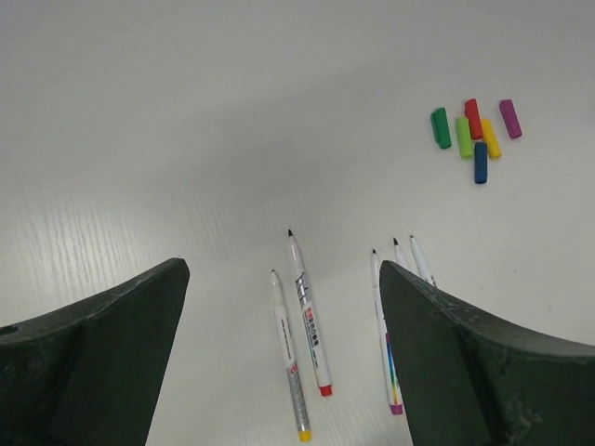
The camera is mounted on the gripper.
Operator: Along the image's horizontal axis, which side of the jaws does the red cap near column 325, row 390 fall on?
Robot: Right.
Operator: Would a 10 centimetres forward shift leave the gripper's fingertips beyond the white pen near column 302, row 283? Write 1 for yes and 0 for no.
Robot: 1
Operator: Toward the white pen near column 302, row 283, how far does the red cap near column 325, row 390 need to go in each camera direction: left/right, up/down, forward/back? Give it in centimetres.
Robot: Left by 1.8 centimetres, then up by 8.0 centimetres, then forward by 1.9 centimetres.
